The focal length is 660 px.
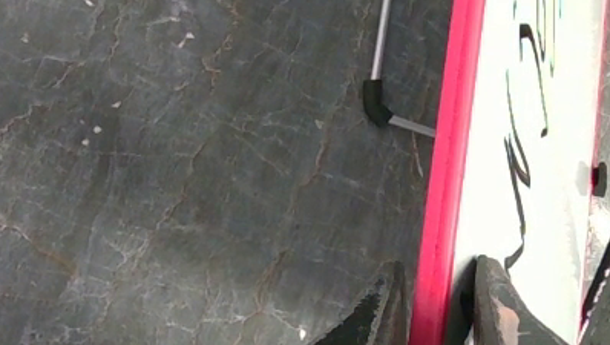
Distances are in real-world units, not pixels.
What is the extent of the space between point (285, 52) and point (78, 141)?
10.6 centimetres

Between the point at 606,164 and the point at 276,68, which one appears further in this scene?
the point at 606,164

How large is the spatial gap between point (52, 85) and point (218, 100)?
0.225 ft

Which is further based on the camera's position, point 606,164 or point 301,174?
point 606,164

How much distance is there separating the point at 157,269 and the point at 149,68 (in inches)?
3.55

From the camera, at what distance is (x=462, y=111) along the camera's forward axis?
126mm

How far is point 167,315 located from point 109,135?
0.082 m

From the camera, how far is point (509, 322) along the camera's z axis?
0.098 meters

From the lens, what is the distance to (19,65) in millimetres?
300

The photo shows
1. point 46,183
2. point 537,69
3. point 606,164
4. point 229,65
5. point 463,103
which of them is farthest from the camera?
point 606,164

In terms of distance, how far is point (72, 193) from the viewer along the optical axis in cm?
30.2

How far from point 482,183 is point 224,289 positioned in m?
0.204

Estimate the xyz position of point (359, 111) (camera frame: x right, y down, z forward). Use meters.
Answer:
(0.030, -0.033, 0.359)

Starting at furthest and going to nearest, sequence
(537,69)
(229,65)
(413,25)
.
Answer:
(413,25) > (229,65) > (537,69)

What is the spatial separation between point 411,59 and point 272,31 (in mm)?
82

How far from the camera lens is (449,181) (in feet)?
0.404

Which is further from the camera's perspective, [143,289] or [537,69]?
[143,289]

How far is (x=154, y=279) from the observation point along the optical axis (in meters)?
0.309

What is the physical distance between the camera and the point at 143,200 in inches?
12.29

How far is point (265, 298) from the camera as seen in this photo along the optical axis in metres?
0.327

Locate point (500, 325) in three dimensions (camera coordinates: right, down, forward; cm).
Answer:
(2.9, 2.3, 9.6)

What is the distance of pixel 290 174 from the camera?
34.0 centimetres

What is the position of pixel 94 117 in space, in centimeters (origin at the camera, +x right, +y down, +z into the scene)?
(-8.8, -2.3, 30.9)
